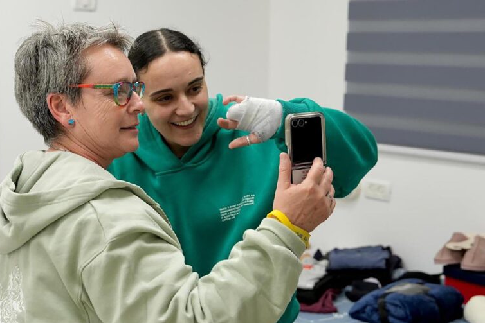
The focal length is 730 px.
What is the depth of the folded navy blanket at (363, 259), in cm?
331.6
